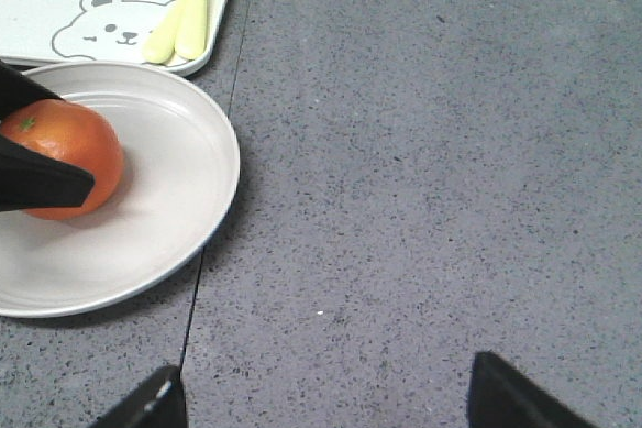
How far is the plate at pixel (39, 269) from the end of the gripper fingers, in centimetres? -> 26.0cm
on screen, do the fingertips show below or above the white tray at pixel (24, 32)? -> below
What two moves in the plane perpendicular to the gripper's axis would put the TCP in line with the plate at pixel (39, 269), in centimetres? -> left: 16.8cm / down: 4.9cm
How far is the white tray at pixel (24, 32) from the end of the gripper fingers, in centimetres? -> 44.7cm
